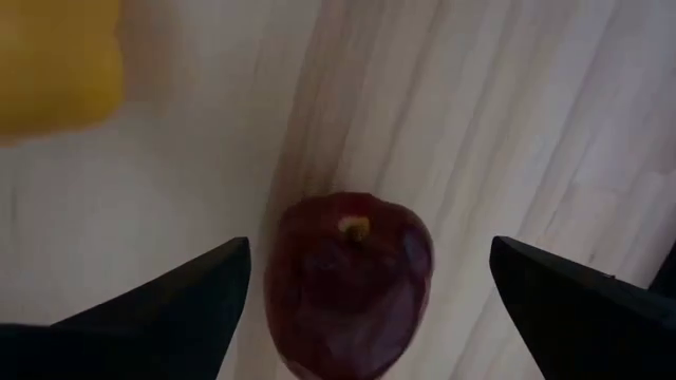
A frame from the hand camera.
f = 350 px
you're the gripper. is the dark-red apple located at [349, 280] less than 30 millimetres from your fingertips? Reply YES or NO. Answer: YES
